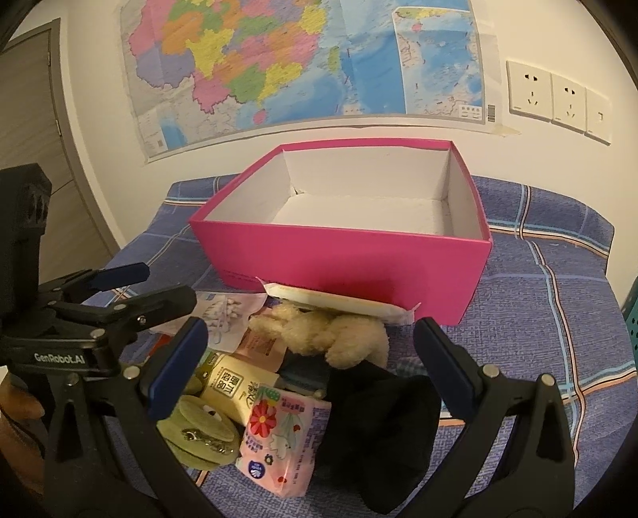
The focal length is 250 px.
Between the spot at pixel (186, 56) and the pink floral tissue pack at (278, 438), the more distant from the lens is the spot at pixel (186, 56).
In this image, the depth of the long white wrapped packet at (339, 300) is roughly 0.179m.
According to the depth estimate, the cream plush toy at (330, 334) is 0.166m from the camera.
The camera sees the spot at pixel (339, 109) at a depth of 0.364m.
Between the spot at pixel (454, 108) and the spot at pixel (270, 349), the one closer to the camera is the spot at pixel (270, 349).
